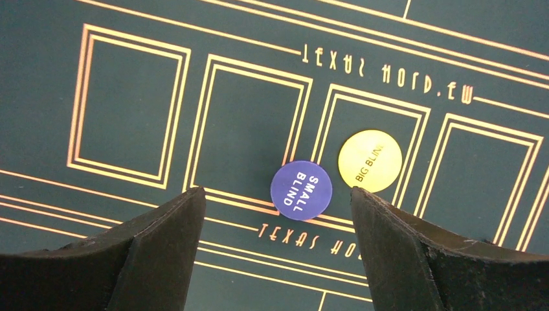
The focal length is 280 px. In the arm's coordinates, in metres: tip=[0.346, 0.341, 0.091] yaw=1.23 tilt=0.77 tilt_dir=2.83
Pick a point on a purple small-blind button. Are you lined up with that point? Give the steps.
Purple small-blind button: pixel (302, 183)
Where the gripper would land if lowered straight down: (279, 189)
Error right in the image ≈ 0.017 m
Error up in the image ≈ 0.005 m
Image right, in the arm's axes = (cos(yaw), sin(yaw)) = (cos(1.23), sin(1.23)) = (0.334, 0.942)
Image up, in the arm's axes = (-sin(yaw), cos(yaw)) = (-0.942, 0.334)
Move = error right * image right + error up * image up = 0.017 * (0.334, 0.942) + 0.005 * (-0.942, 0.334) = (0.001, 0.018) m
New position = tip + move = (0.346, 0.341) + (0.001, 0.018) = (0.347, 0.359) m
Distance to move = sqrt(0.001^2 + 0.018^2) = 0.018 m
Lined up (within 0.02 m)? 0.018 < 0.02, so yes
